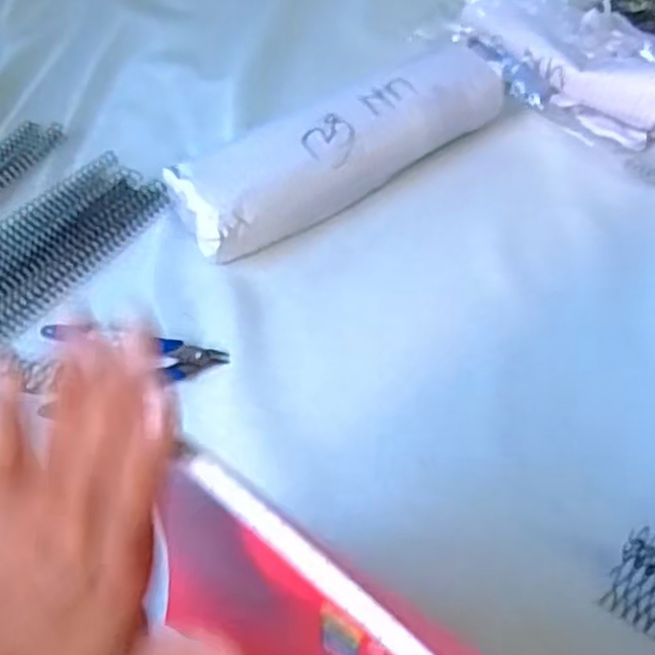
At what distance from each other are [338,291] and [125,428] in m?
0.313

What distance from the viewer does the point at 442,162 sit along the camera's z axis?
2.007 ft

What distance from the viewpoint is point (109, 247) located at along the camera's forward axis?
1.874ft

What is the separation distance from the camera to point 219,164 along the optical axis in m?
0.545

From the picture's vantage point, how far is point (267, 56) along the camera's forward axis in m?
0.754

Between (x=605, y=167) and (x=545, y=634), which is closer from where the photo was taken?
(x=545, y=634)

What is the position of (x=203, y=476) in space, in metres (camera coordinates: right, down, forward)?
(-0.040, 0.048, 0.245)

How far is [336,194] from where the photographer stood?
57.3 cm

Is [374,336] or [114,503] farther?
[374,336]

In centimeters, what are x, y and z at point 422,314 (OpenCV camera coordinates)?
(6.7, -0.9, 53.0)

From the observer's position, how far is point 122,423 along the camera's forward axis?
0.243 m

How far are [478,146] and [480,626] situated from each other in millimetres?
382

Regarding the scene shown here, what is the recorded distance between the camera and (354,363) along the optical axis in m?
0.506

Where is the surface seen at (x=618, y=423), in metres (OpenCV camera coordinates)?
(0.186, 0.061, 0.484)

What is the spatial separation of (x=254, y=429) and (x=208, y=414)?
31 millimetres

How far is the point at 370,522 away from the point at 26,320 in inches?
11.00

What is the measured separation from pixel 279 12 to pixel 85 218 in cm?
35.8

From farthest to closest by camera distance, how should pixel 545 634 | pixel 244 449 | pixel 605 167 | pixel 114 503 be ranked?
1. pixel 605 167
2. pixel 244 449
3. pixel 545 634
4. pixel 114 503

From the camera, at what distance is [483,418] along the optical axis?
1.580ft

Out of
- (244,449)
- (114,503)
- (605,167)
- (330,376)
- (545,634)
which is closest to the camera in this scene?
(114,503)

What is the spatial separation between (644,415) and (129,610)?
350 mm

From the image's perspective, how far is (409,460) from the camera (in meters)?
0.460

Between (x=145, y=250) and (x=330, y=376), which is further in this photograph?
(x=145, y=250)
